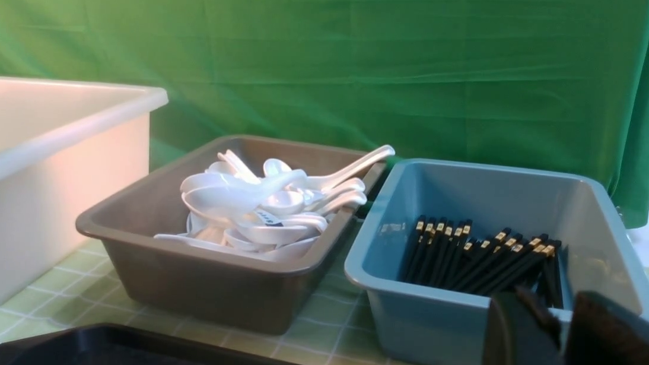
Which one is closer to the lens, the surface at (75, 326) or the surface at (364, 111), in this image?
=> the surface at (75, 326)
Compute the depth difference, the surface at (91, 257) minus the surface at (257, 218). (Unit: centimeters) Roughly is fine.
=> 10 centimeters
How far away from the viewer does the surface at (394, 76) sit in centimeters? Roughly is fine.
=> 67 centimeters
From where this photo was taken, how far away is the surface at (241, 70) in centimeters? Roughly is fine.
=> 72 centimeters
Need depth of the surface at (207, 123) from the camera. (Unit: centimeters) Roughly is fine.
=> 76 centimeters
